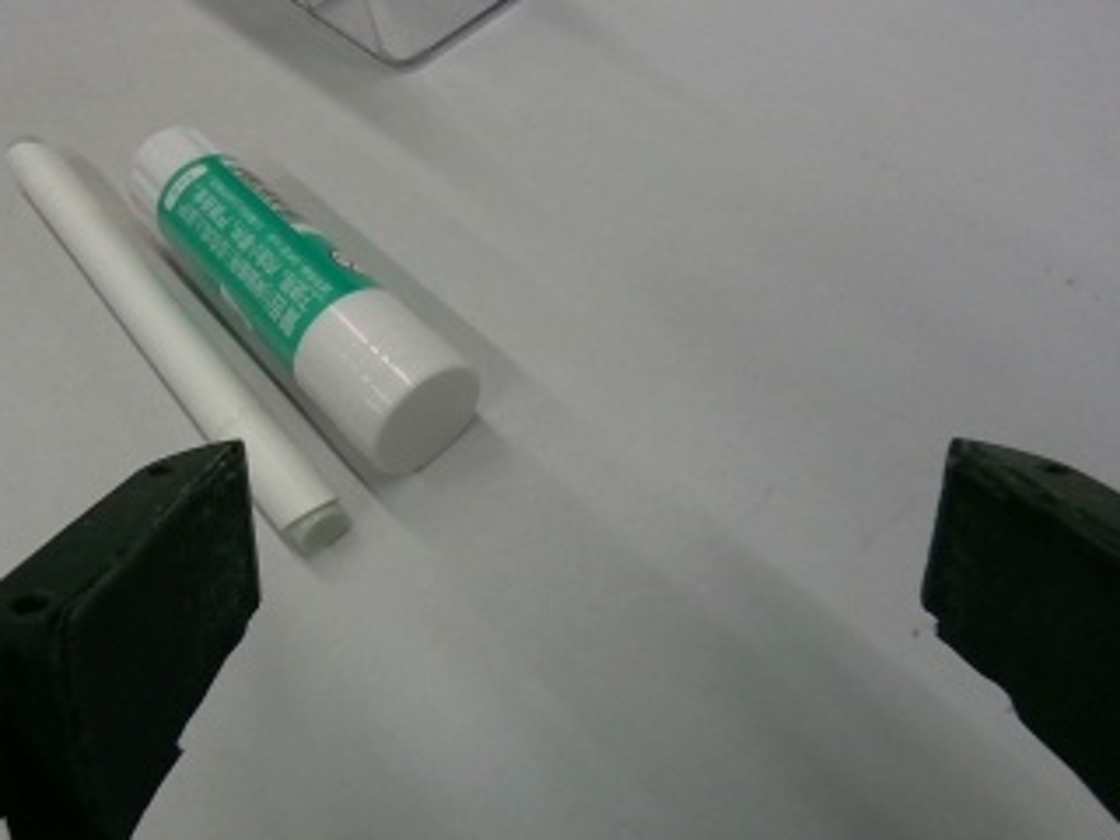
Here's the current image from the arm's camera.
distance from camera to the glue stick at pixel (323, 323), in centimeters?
14.0 cm.

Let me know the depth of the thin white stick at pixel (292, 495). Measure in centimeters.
14.0 cm.

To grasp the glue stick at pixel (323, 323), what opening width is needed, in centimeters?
2.6 cm.

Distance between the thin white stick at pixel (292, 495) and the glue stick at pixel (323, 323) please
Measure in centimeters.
3.2 cm.

